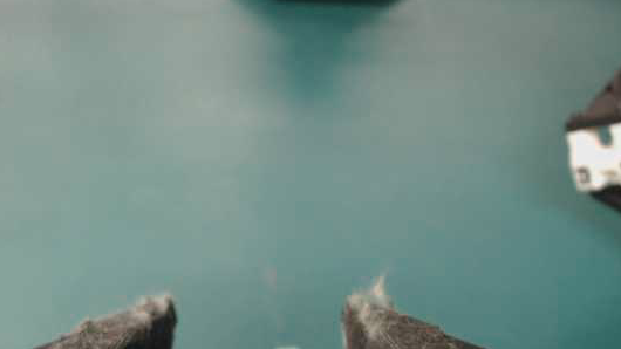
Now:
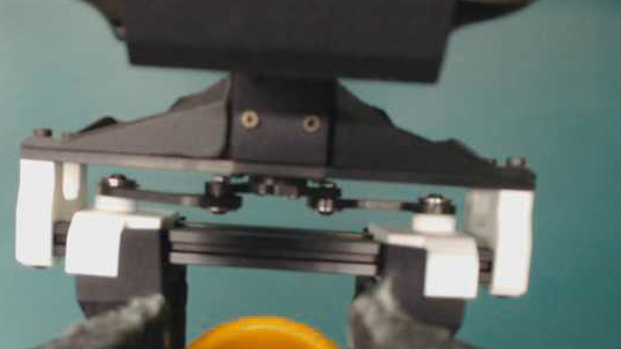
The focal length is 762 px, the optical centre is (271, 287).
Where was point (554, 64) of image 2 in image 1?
[550, 56]
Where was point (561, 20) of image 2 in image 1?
[556, 22]
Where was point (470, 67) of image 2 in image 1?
[475, 59]
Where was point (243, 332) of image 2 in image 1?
moved
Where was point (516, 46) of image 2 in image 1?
[515, 42]
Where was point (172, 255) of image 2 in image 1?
moved
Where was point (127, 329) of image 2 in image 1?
on the gripper
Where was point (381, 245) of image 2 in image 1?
moved
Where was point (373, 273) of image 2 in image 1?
moved
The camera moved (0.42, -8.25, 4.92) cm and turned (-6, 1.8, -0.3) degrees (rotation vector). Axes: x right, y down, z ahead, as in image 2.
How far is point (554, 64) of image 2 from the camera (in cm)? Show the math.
In image 1: (550, 56)
Lens distortion: small
Without the rotation = (550, 56) rotated by (6, -1.8, 0.3) degrees = (535, -30)
Disparity in y = -30 - 64 = -94 px
Pixels from centre = -30 - 287 = -317 px
Depth = (focal length * move down - pixels from centre * move ahead) / disparity = (762 * (-8.25) - (-317) * 4.92) / (-94) = (-6286.5 - (-1559.64)) / (-94) = -4726.86 / (-94) = 50.3 cm
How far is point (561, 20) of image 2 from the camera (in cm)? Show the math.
In image 1: (556, 22)
Lens distortion: small
Without the rotation = (556, 22) rotated by (6, -1.8, 0.3) degrees = (542, -66)
Disparity in y = -66 - 20 = -86 px
Pixels from centre = -66 - 287 = -353 px
Depth = (focal length * move down - pixels from centre * move ahead) / disparity = (762 * (-8.25) - (-353) * 4.92) / (-86) = (-6286.5 - (-1736.76)) / (-86) = -4549.74 / (-86) = 52.9 cm
